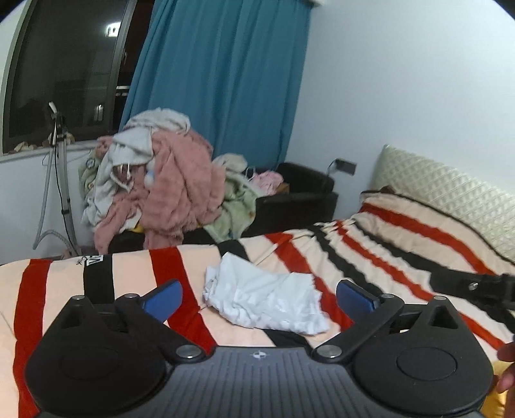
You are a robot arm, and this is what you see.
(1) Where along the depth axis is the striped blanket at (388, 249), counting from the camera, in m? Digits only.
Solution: 0.977
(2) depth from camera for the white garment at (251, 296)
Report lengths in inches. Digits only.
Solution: 22.3
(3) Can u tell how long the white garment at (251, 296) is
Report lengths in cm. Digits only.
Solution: 31.6
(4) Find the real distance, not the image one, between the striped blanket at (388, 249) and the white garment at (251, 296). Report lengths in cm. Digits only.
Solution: 74.1
